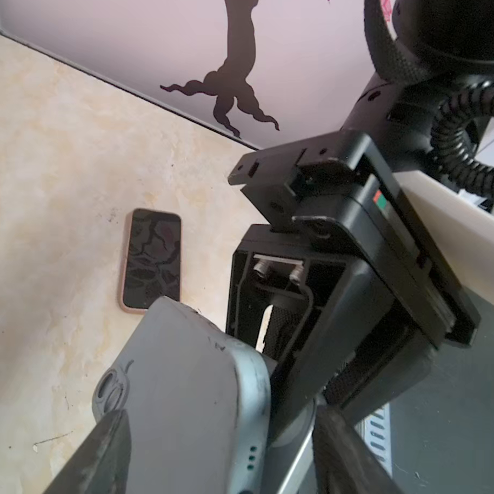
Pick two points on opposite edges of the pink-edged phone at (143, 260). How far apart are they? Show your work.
Physical span ≈ 7.5 cm
Edges: (122, 259), (180, 264)
Span in the image = √((180 - 122)² + (264 - 259)²) = 58 px
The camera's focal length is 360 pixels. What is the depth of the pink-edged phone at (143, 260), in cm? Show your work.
Depth = focal length · physical span / span in the image = 360 · 7.5 / 58 = 46.6 cm
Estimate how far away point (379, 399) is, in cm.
12.2
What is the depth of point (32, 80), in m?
0.631
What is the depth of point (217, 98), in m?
0.723
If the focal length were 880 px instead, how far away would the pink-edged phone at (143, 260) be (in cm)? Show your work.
Depth = focal length · physical span / span in the image = 880 · 7.5 / 58 = 113.8 cm
